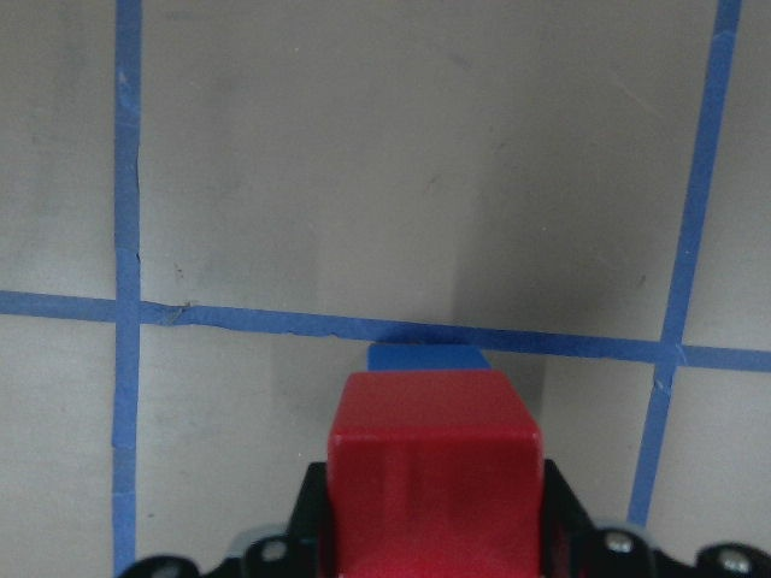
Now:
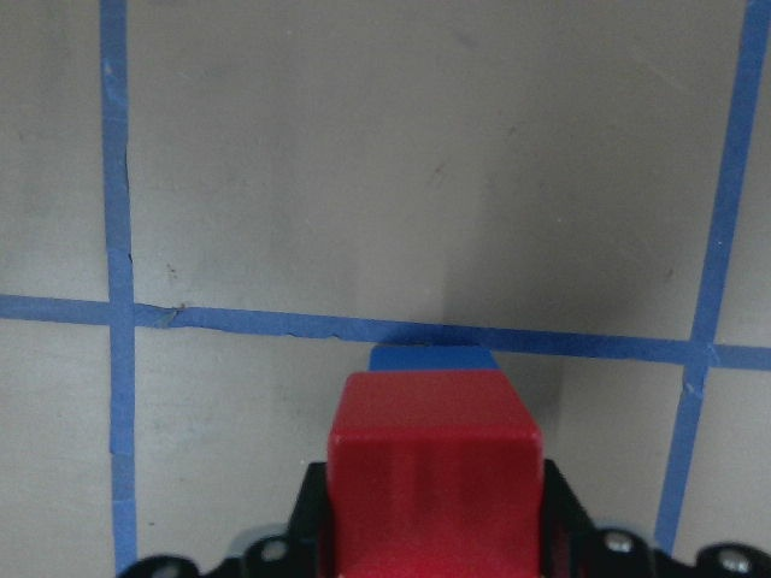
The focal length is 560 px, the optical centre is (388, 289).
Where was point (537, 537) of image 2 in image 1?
on the gripper
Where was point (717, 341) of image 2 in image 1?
[684, 342]
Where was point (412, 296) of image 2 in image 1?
[407, 298]
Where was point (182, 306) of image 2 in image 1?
[187, 304]
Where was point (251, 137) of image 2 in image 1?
[258, 146]
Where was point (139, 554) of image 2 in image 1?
[137, 546]
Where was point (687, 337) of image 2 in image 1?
[657, 338]
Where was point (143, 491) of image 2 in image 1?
[144, 484]
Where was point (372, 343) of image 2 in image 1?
[369, 342]
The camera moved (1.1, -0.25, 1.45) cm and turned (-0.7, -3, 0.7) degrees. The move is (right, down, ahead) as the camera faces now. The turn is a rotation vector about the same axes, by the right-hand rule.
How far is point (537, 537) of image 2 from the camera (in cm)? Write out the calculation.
Same point in image 1: it moves with the camera, so can't triangulate
Depth by eye ≈ 13.4 cm
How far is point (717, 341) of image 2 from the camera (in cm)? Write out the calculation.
Same point in image 1: (684, 342)
Lens distortion: small
With the camera's turn undone = (684, 342) rotated by (0.7, 3, -0.7) degrees = (723, 333)
Parallax in y = 333 - 341 = -8 px, too small to triangulate
Depth by eye ≈ 22.9 cm
